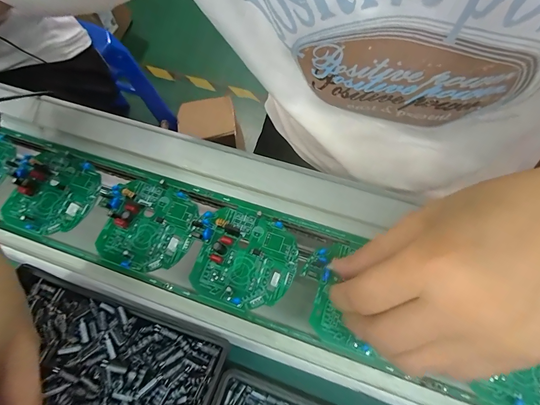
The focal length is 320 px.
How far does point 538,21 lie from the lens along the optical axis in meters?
0.169

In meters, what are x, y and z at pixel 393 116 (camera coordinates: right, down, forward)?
(0.107, -0.074, 0.276)

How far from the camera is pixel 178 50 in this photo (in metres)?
1.496

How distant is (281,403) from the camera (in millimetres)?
204

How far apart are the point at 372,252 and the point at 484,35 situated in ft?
0.453

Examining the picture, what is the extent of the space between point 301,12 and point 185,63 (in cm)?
149.6

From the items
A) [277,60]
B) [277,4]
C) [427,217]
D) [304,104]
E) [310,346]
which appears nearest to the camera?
[427,217]

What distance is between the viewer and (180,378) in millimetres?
198

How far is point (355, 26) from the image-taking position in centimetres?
20.4

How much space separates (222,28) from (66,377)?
276 mm

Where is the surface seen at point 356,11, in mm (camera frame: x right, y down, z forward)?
(53, -117, 195)

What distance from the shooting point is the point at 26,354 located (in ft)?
0.524

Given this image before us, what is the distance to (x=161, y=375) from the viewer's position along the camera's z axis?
202 millimetres

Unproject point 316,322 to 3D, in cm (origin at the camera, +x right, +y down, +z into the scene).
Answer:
(3.7, 9.7, 25.3)

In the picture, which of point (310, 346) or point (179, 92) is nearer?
point (310, 346)

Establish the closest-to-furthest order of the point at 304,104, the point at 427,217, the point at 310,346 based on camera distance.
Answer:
the point at 427,217
the point at 310,346
the point at 304,104

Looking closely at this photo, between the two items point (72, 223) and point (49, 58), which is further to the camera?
point (49, 58)

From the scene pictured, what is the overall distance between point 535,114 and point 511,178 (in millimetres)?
109

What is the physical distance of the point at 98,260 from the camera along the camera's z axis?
0.277 meters

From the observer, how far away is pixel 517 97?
22.9cm

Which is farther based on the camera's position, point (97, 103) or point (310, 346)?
point (97, 103)

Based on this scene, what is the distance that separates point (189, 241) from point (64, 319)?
0.107 metres

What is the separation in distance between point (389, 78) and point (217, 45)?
1587mm
